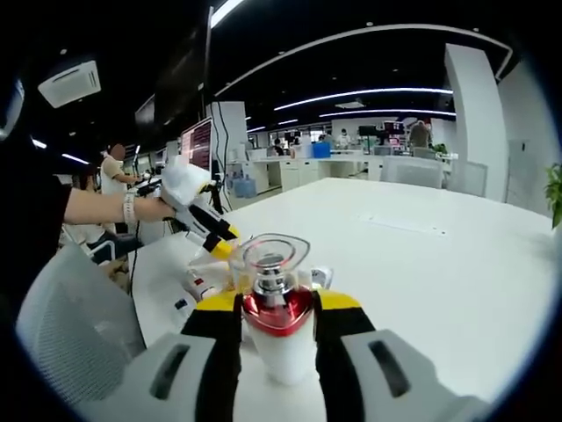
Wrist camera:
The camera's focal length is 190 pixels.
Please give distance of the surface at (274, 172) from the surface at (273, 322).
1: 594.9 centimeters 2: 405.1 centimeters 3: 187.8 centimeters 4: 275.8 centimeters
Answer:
2
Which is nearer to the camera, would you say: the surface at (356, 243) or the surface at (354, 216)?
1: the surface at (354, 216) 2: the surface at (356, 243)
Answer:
2
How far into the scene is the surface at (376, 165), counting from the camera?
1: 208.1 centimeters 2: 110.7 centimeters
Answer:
1
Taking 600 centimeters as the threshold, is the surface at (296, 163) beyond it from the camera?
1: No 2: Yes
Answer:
1
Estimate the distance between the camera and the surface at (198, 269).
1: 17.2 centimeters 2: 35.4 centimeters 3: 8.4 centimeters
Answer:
2
